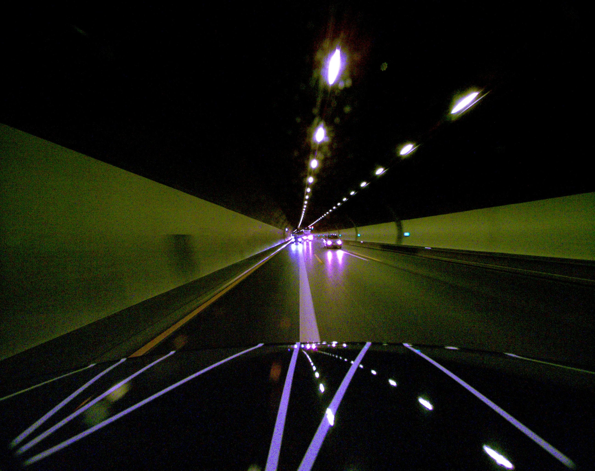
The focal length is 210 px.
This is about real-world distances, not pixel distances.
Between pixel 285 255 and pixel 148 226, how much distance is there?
12.6 metres

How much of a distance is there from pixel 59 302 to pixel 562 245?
1797 centimetres

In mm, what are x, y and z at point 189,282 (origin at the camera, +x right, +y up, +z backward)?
(-3612, -1457, -6884)

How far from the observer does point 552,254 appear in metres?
10.5

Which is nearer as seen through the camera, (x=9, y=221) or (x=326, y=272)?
(x=9, y=221)

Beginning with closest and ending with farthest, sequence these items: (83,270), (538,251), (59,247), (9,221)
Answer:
(9,221)
(59,247)
(83,270)
(538,251)

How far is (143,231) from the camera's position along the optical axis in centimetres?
535

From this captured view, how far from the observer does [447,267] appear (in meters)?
10.1

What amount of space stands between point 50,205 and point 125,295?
2.14 metres

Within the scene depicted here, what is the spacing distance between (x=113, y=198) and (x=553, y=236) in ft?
58.6

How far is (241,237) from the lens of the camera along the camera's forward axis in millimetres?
14087

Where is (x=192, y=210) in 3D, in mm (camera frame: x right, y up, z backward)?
(-3837, 979, -7545)

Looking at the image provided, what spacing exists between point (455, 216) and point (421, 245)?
554 centimetres

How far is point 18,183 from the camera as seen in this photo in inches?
115

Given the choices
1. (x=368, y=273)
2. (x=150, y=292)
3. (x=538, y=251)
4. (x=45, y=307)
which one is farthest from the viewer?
(x=538, y=251)

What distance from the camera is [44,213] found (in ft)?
10.7

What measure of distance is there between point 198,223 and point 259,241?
38.9 ft

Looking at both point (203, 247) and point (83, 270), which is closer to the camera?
point (83, 270)

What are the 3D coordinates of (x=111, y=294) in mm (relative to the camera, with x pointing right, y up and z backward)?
(-3768, -1137, -4216)

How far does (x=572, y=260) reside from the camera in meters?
9.68

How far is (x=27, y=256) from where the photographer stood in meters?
3.05

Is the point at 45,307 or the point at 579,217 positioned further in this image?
the point at 579,217

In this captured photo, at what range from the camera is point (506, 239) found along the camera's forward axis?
510 inches
